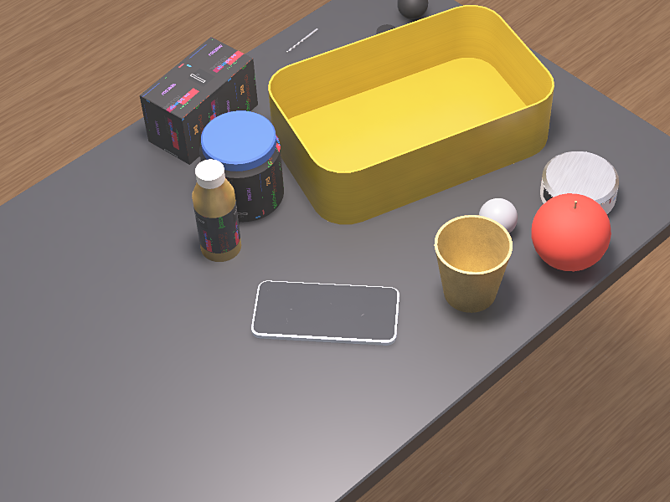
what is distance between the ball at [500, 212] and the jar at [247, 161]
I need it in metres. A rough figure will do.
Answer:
0.3 m
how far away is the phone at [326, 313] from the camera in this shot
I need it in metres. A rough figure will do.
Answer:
1.4 m
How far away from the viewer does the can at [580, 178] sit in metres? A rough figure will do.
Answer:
1.5 m
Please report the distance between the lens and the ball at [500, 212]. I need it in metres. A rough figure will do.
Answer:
1.4 m
